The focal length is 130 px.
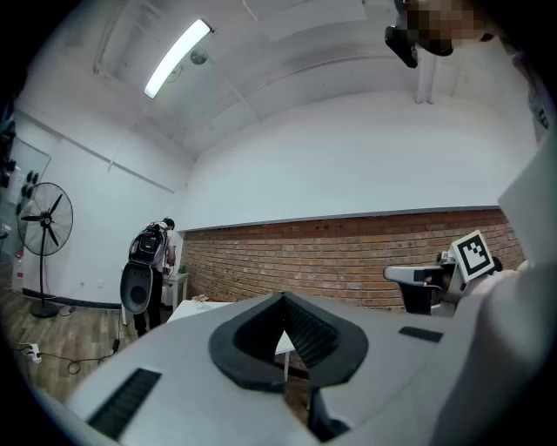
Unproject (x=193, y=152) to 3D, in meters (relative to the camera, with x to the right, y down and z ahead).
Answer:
(-1.909, -1.604, 2.384)

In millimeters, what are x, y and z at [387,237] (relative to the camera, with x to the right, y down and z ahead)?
(799, 96, 817)

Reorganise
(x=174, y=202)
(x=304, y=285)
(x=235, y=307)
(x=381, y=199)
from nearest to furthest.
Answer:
(x=235, y=307) → (x=381, y=199) → (x=304, y=285) → (x=174, y=202)

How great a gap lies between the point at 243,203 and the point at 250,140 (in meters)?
1.05

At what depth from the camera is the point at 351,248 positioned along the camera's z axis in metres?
0.92

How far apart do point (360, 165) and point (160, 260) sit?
6.668 ft

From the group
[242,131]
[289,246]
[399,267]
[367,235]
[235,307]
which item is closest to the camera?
[235,307]

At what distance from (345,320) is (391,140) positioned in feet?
4.77

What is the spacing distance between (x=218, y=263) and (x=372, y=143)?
81.54 inches

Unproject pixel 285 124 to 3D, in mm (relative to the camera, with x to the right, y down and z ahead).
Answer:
(74, -1307, 1468)

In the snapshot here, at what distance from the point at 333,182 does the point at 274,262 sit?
0.86 m

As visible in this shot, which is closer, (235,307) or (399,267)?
(235,307)

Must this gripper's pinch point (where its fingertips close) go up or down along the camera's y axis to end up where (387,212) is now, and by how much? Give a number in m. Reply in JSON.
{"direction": "up", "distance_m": 0.135}

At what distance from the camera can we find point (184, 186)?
2.28 m

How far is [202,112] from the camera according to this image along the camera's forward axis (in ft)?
5.17

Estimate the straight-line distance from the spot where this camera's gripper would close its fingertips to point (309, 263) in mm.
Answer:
990

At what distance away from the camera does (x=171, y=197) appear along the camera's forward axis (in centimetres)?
203.1

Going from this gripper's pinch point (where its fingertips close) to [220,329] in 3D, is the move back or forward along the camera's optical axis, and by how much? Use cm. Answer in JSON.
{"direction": "back", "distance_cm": 5.4}

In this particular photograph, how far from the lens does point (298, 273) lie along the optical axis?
105.0 cm

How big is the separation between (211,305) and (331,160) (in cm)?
144.2

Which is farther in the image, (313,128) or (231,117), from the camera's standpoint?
(231,117)

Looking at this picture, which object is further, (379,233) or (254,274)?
(254,274)

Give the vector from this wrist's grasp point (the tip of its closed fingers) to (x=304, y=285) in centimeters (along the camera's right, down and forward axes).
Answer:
(18.7, 44.1, 89.4)

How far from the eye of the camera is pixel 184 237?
82.54 inches

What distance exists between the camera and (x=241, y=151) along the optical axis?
171.3 cm

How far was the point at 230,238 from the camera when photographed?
4.998 ft

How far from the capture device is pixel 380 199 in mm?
793
